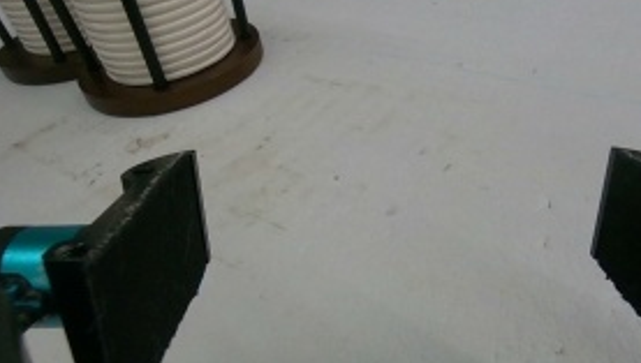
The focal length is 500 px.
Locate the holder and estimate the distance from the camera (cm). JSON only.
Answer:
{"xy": [160, 91], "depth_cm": 27.0}

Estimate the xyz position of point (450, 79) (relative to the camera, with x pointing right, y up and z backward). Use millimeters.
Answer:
(65, 51, -250)

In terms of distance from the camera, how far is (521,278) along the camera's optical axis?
5.78 inches

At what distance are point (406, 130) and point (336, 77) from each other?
68 mm

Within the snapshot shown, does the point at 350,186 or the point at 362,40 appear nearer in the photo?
the point at 350,186

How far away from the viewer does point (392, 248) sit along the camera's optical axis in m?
0.167

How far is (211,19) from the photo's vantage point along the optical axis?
0.286 metres

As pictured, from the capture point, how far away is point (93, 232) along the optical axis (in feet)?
0.247

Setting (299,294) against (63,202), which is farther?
(63,202)

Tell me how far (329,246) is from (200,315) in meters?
0.048

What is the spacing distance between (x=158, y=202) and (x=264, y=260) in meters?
0.088

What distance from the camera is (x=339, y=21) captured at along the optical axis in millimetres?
336

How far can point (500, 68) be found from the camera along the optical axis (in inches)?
9.84

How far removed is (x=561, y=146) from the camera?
0.630ft

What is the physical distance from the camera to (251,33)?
31.3 cm

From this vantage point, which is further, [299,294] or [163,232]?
[299,294]

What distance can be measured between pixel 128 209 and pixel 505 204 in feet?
0.433

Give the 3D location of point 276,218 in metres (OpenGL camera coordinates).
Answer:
(-0.016, -0.014, -0.190)
